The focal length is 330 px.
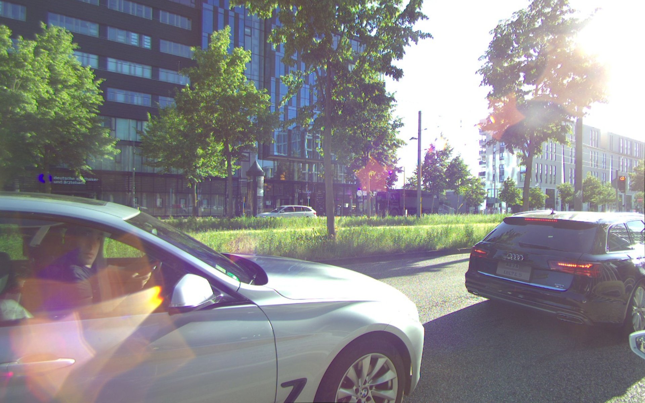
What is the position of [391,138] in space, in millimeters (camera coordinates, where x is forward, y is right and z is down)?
(23330, 4707, -4468)

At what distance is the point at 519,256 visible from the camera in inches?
160

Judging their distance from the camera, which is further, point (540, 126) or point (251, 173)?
point (251, 173)

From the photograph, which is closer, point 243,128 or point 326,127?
point 326,127

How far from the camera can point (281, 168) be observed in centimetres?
5343

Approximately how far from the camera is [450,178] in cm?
2810

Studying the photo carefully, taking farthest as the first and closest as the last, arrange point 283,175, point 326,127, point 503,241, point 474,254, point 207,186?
point 283,175, point 207,186, point 326,127, point 474,254, point 503,241

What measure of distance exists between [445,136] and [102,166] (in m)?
41.7

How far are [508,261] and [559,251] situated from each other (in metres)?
0.60

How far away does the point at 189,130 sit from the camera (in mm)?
17610

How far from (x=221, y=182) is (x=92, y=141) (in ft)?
64.2

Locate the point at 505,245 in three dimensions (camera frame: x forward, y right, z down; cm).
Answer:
(434, 237, 52)

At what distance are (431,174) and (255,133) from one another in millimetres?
28681

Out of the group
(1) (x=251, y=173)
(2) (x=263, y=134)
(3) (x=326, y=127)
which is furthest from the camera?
(1) (x=251, y=173)

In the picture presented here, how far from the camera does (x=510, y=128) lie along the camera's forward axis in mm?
13251

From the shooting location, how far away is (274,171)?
191 ft

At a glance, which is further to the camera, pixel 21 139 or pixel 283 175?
pixel 283 175

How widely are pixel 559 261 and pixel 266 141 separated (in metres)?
19.0

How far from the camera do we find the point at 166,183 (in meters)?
40.3

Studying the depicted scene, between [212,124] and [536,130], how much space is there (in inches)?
673

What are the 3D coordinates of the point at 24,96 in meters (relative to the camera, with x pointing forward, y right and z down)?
(15.13, -13.74, -4.74)

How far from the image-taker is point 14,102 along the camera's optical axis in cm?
1348

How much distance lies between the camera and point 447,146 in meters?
44.2
